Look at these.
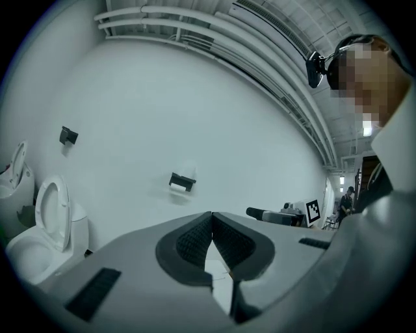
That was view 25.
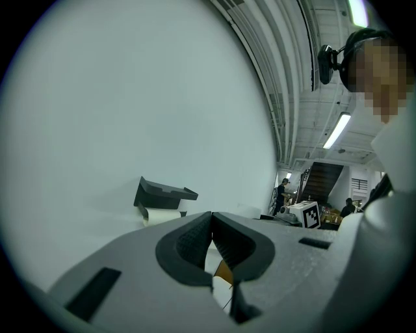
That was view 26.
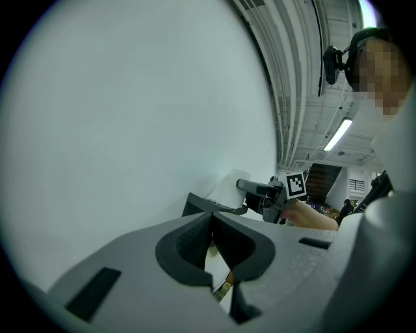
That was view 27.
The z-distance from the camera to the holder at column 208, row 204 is 172 mm.
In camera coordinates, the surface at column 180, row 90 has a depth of 158 mm.
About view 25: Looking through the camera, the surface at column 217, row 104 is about 872 mm away.
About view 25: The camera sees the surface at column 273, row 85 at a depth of 1003 mm.
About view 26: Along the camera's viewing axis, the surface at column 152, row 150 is 276 mm out.
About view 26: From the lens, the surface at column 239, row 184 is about 797 mm away.
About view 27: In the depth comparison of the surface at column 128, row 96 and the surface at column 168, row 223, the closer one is the surface at column 168, row 223.
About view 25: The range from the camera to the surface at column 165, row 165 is 687 mm.
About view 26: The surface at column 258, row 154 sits 1131 mm from the camera.
